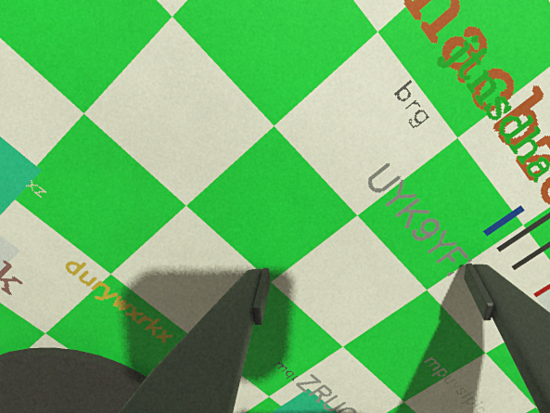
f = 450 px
### Relative to where the hand is now, is the coaster at pixel <39, 398> left or right?
Left

### From the end effector's own viewpoint, up or down to point at the coaster at pixel <39, 398>?
Down

